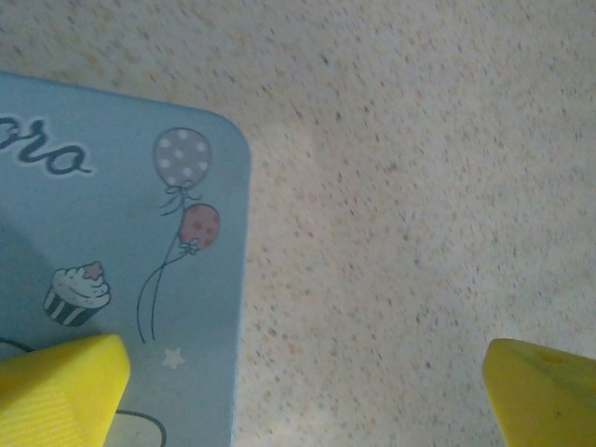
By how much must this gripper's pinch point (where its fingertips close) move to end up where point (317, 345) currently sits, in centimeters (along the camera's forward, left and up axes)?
(10.7, -0.9, -3.3)

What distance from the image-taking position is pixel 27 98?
0.084m

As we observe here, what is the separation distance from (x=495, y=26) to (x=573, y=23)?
96mm

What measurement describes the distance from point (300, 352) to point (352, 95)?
0.149 metres

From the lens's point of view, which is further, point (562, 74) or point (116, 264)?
point (562, 74)

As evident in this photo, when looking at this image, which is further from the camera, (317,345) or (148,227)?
(317,345)

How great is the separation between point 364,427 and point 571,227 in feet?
0.777

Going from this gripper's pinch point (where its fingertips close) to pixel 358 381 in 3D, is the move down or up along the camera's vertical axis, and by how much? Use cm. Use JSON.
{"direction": "down", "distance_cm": 5.9}

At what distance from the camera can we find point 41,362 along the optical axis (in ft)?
0.243

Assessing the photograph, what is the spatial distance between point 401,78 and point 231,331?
193 millimetres

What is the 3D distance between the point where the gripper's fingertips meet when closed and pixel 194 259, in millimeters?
38

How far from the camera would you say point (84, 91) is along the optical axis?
0.292ft

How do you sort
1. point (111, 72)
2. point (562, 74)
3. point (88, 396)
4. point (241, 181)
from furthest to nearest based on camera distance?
point (562, 74)
point (111, 72)
point (241, 181)
point (88, 396)

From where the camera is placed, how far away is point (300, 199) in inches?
7.78

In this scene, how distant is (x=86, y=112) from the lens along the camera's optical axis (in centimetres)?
8.9

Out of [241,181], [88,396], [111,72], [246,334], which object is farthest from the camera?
[246,334]

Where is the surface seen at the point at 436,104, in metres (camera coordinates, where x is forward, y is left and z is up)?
(0.238, -0.091, 0.078)

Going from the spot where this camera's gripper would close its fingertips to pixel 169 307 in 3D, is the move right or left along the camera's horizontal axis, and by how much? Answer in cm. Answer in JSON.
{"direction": "left", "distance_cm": 3.5}

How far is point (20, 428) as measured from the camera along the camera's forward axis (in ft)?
0.200

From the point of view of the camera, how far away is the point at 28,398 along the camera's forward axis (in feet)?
0.205

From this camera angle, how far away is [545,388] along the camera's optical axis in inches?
2.79

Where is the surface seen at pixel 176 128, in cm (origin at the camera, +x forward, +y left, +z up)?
(9.6, 3.2, 2.5)

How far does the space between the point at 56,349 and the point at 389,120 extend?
0.663ft

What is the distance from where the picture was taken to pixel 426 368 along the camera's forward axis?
0.232 m

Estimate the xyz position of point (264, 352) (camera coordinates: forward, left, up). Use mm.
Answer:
(188, 18, -67)

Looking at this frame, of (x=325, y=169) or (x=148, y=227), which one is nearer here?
(x=148, y=227)

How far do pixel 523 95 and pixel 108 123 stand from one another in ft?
0.974
